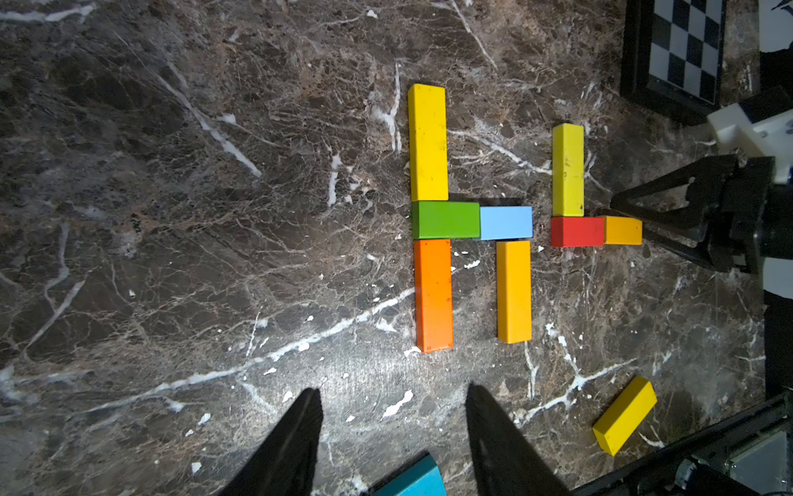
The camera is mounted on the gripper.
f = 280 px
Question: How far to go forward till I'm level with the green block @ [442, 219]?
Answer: Around 15.7 centimeters forward.

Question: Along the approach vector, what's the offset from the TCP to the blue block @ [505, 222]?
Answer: About 17.7 centimeters, forward only.

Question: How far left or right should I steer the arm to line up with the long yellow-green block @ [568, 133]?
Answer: Roughly 18.4 centimeters right.

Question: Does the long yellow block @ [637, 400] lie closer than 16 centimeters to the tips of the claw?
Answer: Nope.

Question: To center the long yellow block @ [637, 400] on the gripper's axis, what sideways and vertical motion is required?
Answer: It's 28.7 centimeters right and 21.2 centimeters down.

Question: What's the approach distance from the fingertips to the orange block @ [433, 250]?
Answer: 14.4 centimeters along the approach axis.

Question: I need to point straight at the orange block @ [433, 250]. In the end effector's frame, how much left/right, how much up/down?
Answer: Shift 3.7 centimeters right and 2.5 centimeters down.

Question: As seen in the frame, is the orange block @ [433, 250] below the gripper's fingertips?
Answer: Nope.

